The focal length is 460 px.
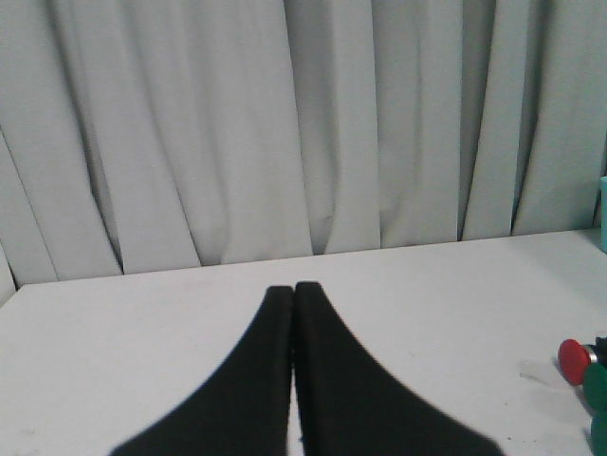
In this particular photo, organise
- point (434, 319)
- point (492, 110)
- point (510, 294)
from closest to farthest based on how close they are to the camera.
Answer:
point (434, 319)
point (510, 294)
point (492, 110)

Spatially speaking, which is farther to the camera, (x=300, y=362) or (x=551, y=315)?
(x=551, y=315)

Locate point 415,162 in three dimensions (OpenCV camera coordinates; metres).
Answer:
(0.154, -0.060, 0.639)

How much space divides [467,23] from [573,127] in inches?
8.11

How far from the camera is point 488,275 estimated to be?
601 millimetres

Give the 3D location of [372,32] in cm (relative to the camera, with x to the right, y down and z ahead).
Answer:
(8.1, -20.8, 55.8)

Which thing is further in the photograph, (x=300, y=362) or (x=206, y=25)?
(x=206, y=25)

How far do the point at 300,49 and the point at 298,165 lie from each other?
0.145 meters

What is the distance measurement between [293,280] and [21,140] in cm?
37.7

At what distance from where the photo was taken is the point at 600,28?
577mm

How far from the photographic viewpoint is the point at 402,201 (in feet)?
2.174

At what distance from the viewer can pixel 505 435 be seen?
1.176 feet

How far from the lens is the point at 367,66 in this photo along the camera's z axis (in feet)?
1.868

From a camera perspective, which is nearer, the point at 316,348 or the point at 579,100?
the point at 316,348

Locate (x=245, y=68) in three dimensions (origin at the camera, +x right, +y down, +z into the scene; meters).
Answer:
(-0.071, -0.167, 0.566)

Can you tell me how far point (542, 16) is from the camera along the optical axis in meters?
0.582

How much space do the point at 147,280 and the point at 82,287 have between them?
87 millimetres

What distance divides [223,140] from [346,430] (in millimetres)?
561

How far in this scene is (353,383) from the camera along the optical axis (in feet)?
0.244

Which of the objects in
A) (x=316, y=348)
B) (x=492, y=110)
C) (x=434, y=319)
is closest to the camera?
(x=316, y=348)

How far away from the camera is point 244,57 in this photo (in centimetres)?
56.0

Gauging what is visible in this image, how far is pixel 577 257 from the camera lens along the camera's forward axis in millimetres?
629

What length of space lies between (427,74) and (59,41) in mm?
444
